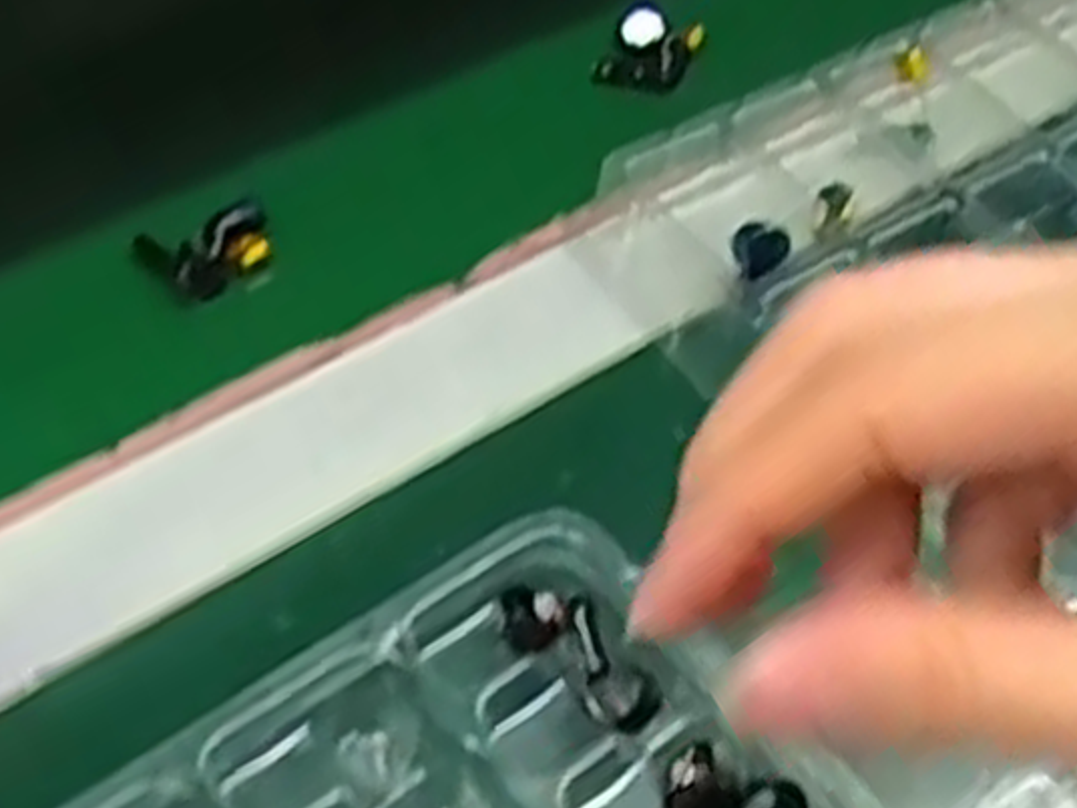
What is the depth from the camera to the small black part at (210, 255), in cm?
42.6
